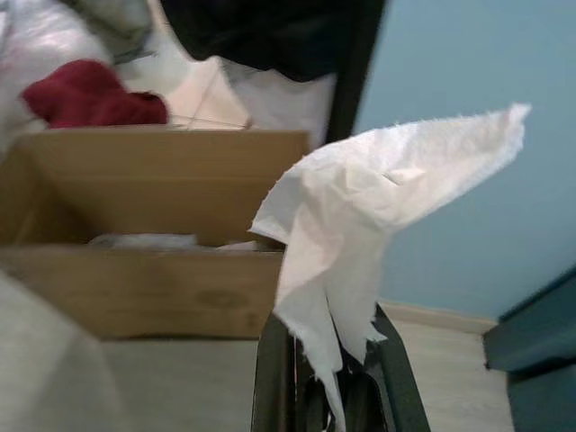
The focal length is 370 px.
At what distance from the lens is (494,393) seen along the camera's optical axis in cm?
75.2

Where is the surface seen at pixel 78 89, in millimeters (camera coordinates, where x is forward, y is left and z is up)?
(936, 538, 313)

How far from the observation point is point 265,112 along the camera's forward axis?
78.0cm

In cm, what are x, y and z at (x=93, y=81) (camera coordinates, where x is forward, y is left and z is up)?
(94.9, 50.8, 33.8)

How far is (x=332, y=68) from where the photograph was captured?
60.7cm

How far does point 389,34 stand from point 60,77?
936mm

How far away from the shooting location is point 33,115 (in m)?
0.994

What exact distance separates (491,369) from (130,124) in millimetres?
1059

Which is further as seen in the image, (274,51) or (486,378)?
(486,378)

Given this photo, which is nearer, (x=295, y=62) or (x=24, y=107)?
(x=295, y=62)

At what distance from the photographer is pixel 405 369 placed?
7.0 cm

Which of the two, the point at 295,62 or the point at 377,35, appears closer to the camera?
the point at 377,35

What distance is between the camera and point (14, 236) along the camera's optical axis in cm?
47.7

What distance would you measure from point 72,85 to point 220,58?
1.508 ft

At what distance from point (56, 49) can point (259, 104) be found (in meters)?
0.619

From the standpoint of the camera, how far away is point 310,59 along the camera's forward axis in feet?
1.937

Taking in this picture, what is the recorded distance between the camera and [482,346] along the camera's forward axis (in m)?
0.792
